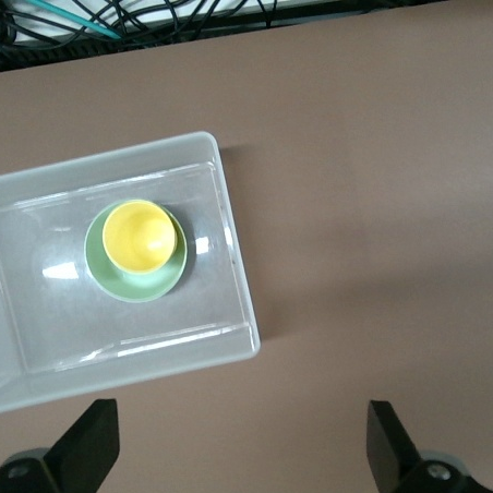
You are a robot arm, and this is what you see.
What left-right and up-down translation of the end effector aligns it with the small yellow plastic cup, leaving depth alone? left by 14.0 centimetres, up by 7.0 centimetres
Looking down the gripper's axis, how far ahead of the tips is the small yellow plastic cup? about 32.8 centimetres
